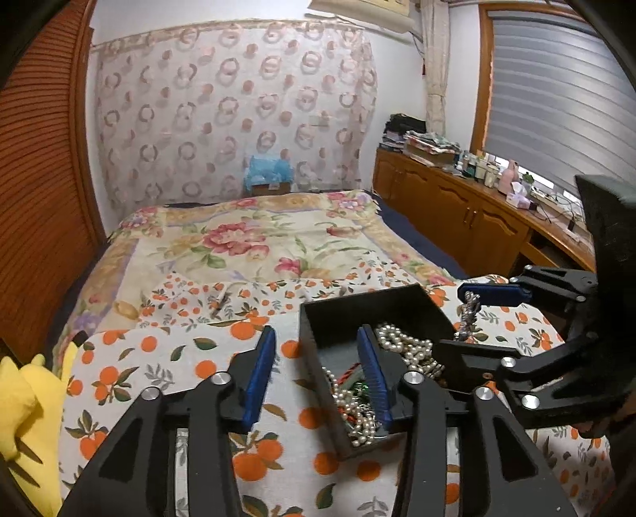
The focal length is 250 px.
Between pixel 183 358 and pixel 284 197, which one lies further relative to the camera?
pixel 284 197

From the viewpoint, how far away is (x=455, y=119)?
151.8 cm

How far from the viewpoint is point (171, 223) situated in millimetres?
1019

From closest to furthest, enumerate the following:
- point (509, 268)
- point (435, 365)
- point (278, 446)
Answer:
point (278, 446) < point (435, 365) < point (509, 268)

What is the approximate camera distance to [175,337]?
0.22 metres

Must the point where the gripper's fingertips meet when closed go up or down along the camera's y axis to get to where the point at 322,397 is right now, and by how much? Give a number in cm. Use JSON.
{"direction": "down", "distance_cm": 6.1}

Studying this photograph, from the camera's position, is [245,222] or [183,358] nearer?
[183,358]

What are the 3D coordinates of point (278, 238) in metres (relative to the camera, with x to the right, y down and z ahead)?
(-0.161, -0.131, 0.975)

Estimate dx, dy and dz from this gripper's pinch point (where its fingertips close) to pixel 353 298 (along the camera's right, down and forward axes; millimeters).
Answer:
(33, -9, 90)

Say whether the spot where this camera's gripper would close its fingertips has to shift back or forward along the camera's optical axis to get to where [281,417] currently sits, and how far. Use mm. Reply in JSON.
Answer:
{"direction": "forward", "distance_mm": 45}

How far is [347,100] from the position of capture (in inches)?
64.53

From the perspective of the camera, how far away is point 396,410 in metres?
0.07

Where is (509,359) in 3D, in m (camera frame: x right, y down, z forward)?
(0.098, 0.045, 0.090)

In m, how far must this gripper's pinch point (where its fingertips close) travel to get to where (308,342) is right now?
0.07

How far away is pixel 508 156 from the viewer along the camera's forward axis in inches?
48.59

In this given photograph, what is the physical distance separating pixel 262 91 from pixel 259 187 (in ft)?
2.58

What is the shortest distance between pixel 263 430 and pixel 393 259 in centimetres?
83.0

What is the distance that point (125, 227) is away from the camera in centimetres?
90.5

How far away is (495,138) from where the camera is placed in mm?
1288

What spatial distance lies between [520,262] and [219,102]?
224.1 centimetres

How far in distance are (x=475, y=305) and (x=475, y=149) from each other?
2.01 metres

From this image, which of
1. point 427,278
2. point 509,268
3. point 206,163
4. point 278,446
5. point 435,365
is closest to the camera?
point 278,446

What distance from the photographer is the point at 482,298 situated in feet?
0.52

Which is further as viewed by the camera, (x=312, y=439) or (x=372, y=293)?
(x=372, y=293)

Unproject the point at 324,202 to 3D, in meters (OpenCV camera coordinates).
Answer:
(0.038, -0.370, 1.292)

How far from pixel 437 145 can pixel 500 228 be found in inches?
28.36

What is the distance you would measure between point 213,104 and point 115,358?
73.57 inches
